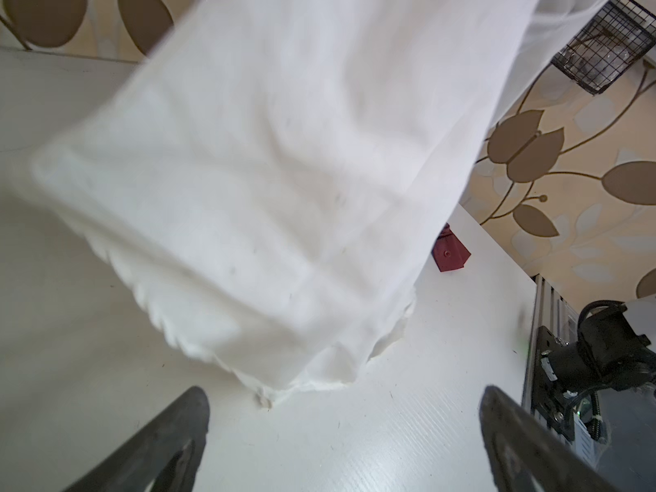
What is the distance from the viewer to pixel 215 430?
21.4 centimetres

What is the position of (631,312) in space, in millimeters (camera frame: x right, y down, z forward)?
(437, 90, 366)

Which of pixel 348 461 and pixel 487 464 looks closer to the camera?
pixel 348 461

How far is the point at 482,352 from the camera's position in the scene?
398 millimetres

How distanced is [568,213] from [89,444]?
844 mm

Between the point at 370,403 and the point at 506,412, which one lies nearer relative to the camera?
the point at 506,412

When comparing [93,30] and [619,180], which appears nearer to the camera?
[93,30]

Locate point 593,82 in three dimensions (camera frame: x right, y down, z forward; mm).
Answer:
(438, -253, 424)

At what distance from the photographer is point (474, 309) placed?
0.452 meters

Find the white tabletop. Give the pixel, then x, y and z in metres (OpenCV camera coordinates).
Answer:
[399, 426], at (0.074, 0.172, 0.277)

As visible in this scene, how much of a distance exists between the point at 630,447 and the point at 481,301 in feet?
1.068

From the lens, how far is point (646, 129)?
488 millimetres

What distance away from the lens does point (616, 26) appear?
1.371 ft

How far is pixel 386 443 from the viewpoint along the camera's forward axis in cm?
26.2

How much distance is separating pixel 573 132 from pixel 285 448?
0.755m

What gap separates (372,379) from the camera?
0.967ft

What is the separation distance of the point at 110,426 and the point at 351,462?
7.22 inches

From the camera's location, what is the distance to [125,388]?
8.16 inches
